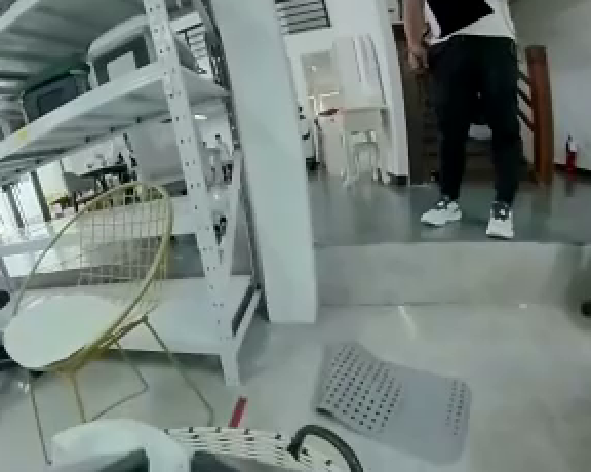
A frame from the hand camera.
Operator: Find which of pixel (x=263, y=159) and pixel (x=343, y=111) lies farther from the camera.
Robot: pixel (x=343, y=111)
Operator: How far does pixel (x=327, y=52) lie from the point of view of this shot? A rough figure will do.
Robot: 22 feet
Operator: how far away is pixel (x=5, y=154) from the camera in this shot
A rough figure will do.
Robot: 3 feet
Operator: If you stretched a string from pixel (x=5, y=154) straight to pixel (x=343, y=111), how long would it be? A rough figure will do.
Robot: 10 feet
Operator: Is pixel (x=401, y=312) nearer to the point the photo was taken from than pixel (x=97, y=317)? Write 1 for yes and 0 for no.
Robot: 0
Operator: Kindly provide the distance between pixel (x=327, y=52) and pixel (x=263, y=159). A rough figure will do.
Robot: 21 feet
Operator: Any idea how far pixel (x=87, y=341) is from pixel (x=401, y=312)? A rough figure will do.
Robot: 4 feet
Operator: pixel (x=87, y=341) further than 0.8 feet from cam
Write 1 for yes and 0 for no.
Robot: 1
